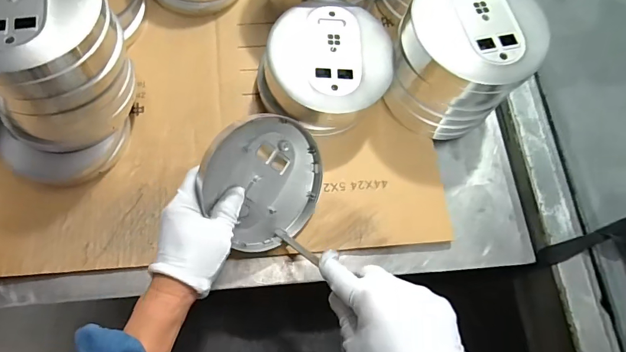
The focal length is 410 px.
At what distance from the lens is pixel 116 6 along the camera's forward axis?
0.433 meters

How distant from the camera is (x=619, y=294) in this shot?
459 mm

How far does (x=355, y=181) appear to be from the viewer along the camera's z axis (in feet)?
1.532

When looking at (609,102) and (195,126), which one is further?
(609,102)

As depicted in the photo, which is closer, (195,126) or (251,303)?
(195,126)

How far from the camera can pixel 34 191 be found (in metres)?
0.401

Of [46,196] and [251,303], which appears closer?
[46,196]

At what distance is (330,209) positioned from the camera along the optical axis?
1.496 ft

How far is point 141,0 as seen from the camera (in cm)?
47.5

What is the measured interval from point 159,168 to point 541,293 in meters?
0.435

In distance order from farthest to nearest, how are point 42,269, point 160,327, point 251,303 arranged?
1. point 251,303
2. point 42,269
3. point 160,327

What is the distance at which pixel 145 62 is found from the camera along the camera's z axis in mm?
465

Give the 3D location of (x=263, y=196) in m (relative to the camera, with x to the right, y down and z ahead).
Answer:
(-0.052, 0.021, 0.413)

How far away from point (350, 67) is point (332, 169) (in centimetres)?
11.4

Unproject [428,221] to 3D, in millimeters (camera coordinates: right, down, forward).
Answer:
(121, 49, 464)

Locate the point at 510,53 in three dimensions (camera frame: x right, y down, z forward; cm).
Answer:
(17.5, -11.1, 39.6)

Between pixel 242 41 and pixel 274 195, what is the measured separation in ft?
0.677

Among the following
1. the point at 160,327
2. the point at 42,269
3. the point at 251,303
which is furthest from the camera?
the point at 251,303

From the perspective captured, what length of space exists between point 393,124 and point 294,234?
0.176 m

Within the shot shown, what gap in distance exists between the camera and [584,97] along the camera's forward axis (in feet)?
1.710

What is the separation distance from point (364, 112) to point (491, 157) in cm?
15.4

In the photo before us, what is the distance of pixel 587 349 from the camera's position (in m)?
0.440

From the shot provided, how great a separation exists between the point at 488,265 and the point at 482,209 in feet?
0.203
